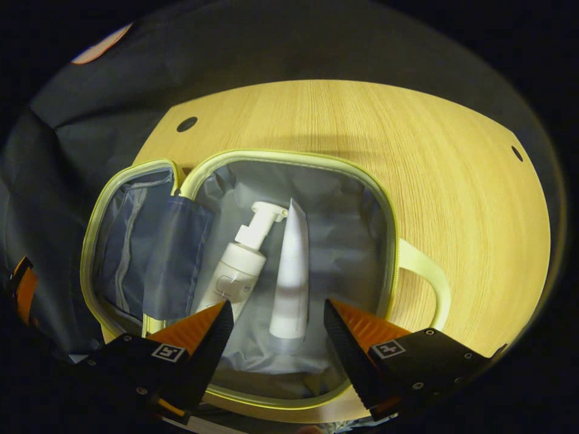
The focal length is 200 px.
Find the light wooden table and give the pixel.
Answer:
[458, 181]

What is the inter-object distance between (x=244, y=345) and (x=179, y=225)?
17.5 cm

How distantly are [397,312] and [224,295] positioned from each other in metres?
0.200

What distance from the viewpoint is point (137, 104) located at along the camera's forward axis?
285 millimetres

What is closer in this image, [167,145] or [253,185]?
[253,185]

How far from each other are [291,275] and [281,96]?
385 mm

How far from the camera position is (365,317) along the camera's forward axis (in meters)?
0.107

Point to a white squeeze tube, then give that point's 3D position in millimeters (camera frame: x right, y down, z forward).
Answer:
(291, 271), at (2, 55, 164)

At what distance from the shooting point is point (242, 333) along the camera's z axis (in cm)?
18.2

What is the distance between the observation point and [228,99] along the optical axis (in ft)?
1.186

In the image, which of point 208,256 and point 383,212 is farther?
point 208,256

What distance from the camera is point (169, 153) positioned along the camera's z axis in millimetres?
326

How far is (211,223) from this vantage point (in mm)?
216

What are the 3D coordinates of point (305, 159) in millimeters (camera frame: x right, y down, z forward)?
(16, -62, 176)

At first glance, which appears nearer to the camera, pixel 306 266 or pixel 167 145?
pixel 306 266

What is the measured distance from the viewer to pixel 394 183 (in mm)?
235

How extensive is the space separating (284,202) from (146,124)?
50.2 centimetres

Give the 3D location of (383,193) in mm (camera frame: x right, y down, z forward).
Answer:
(81, -23, 150)

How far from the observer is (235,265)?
0.169m

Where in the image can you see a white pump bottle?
(238, 274)

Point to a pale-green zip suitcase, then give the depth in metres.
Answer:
[352, 217], 0.200 metres
